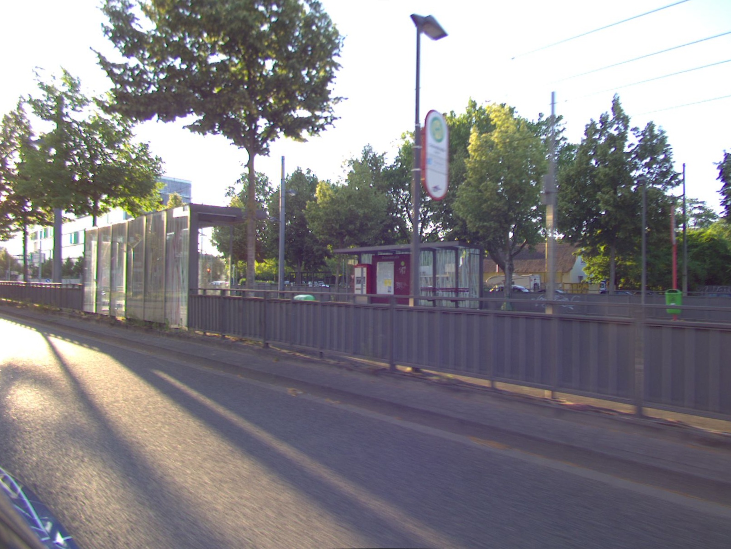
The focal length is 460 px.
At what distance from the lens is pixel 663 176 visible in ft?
77.3

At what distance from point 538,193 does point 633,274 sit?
30396 mm

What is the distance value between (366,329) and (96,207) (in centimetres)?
1387

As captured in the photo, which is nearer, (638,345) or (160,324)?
(638,345)

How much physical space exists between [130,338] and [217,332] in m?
3.14

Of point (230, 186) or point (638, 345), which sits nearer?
point (638, 345)

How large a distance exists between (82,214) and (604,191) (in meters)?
24.2

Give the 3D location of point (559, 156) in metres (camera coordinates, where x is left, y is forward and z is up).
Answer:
(-1.93, 4.44, 1.14)

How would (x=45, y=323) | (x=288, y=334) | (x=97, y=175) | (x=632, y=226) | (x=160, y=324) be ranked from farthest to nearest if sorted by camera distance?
(x=632, y=226) > (x=97, y=175) > (x=45, y=323) > (x=160, y=324) > (x=288, y=334)

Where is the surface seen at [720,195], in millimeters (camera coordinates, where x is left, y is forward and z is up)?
(-17485, 21642, 3779)

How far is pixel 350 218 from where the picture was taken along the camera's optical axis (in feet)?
75.0

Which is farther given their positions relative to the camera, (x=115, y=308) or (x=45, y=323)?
(x=45, y=323)

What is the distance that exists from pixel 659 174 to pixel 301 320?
79.5ft

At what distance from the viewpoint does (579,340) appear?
417cm

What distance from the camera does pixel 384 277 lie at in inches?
872

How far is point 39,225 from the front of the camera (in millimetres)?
21947

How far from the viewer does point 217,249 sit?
3074cm

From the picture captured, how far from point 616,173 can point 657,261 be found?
2272cm

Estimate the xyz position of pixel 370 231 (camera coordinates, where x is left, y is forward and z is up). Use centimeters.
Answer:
(-29, 2397, 220)

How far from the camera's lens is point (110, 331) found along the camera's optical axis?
38.9ft

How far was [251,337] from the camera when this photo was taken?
8.04 metres

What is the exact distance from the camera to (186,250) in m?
9.68

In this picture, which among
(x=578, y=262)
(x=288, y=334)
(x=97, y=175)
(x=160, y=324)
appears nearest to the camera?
(x=288, y=334)
